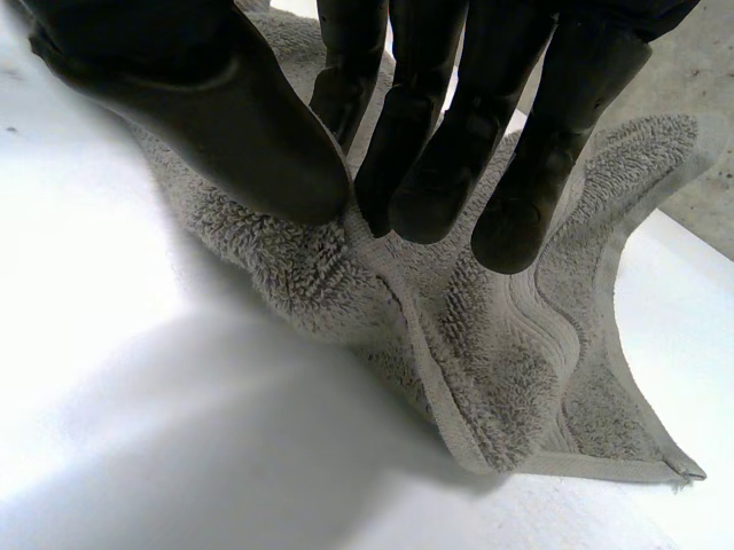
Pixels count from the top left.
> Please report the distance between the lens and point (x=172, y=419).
134 mm.
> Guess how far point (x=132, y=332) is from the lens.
146 mm.
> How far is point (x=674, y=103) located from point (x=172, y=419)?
694 mm.
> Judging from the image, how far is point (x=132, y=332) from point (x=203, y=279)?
33 mm.
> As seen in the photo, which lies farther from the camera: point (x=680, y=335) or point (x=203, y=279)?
Point (x=680, y=335).
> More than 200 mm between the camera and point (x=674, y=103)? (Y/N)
Y.
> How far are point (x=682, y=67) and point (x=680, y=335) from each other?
416 mm.
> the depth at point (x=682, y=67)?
568 mm.
